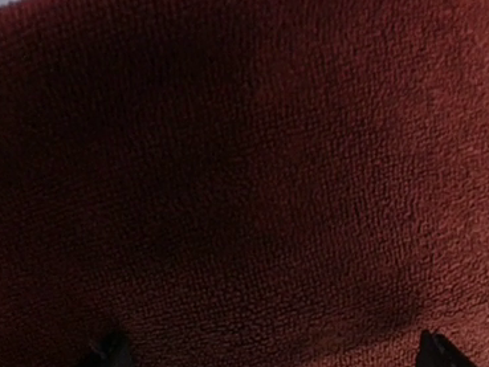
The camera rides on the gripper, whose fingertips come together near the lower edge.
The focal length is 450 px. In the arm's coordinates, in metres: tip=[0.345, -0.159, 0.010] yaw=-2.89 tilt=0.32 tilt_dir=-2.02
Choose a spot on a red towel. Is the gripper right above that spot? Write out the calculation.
Red towel: at (271, 158)
Where the gripper would land: (275, 358)
Gap right in the image ~ 0.000 m
Gap up in the image ~ 0.048 m
Image right, in the arm's axes = (cos(yaw), sin(yaw)) = (cos(-2.89), sin(-2.89)) = (-0.969, -0.249)
Image up, in the arm's axes = (-sin(yaw), cos(yaw)) = (0.249, -0.969)
Move = gap right * image right + gap up * image up = 0.000 * (-0.969, -0.249) + 0.048 * (0.249, -0.969) = (0.012, -0.047) m
Target = tip + move = (0.345, -0.159) + (0.012, -0.047) = (0.357, -0.206) m
Distance to move = sqrt(0.012**2 + (-0.047)**2) = 0.049 m
Lined up (within 0.02 m)? 0.049 >= 0.02, so no
